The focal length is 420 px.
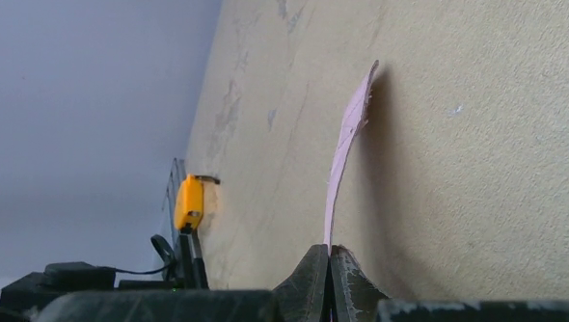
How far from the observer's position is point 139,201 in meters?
0.704

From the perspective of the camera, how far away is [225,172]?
42.0 centimetres

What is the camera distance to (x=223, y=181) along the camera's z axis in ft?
1.377

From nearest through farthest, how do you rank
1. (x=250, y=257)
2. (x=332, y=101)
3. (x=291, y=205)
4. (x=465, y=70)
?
(x=465, y=70) < (x=332, y=101) < (x=291, y=205) < (x=250, y=257)

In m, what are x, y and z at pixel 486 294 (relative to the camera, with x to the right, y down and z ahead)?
(0.057, 0.038, 0.113)

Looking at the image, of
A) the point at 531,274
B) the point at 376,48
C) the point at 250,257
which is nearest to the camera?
the point at 531,274

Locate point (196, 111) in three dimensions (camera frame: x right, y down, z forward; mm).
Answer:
(-131, -76, 651)

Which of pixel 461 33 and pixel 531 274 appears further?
pixel 461 33

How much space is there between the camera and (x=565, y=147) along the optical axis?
96 millimetres

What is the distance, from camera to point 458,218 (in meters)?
0.127

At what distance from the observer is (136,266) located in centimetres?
74.8

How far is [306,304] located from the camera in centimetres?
8.6

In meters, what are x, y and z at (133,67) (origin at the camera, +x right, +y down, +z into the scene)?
(-0.211, -0.133, 0.617)

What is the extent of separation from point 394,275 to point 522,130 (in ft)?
0.236

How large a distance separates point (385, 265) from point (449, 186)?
44 millimetres

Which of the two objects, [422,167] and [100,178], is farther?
[100,178]

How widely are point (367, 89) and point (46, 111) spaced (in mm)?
562

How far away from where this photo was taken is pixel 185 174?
25.50 inches

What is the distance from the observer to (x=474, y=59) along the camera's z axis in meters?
0.129

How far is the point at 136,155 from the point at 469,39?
61.2cm

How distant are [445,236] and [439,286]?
0.053 feet

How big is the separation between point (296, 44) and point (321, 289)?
0.722ft

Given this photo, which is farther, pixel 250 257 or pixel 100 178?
pixel 100 178
